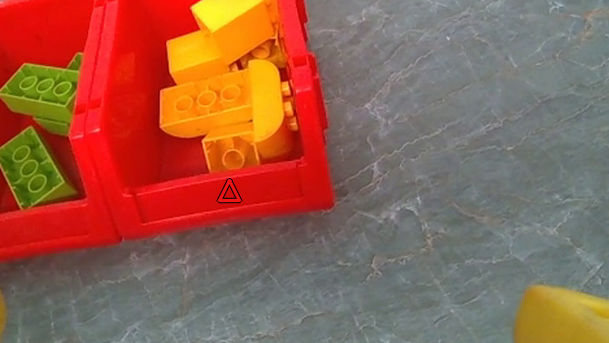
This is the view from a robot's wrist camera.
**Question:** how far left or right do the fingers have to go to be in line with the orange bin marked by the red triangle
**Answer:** Centering the tool tip on the orange bin marked by the red triangle calls for a sideways translation of 17 mm to the left.

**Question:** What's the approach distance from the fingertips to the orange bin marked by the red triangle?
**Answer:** The gripper's remaining advance to be level with the orange bin marked by the red triangle is 157 mm.

